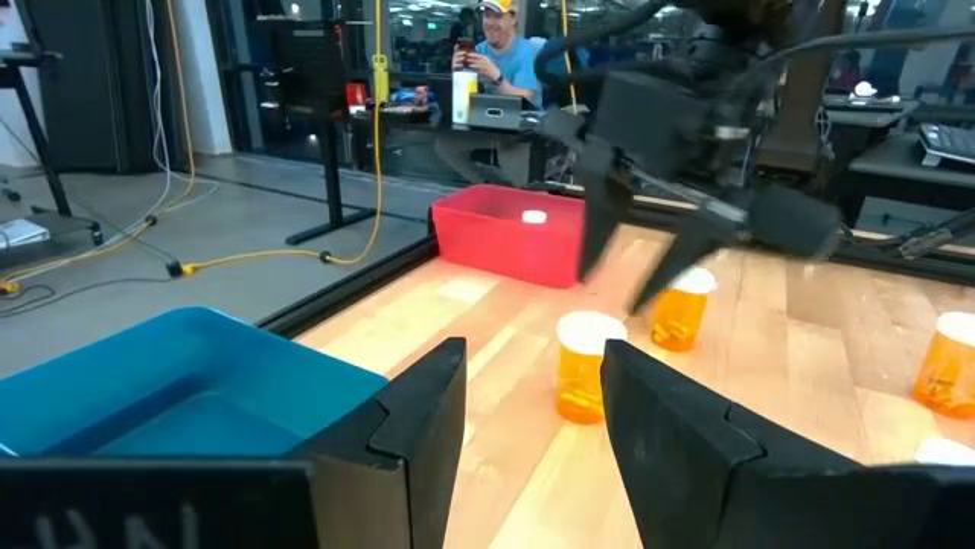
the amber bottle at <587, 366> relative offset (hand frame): right 2 inches, then down 4 inches, then forward 7 inches
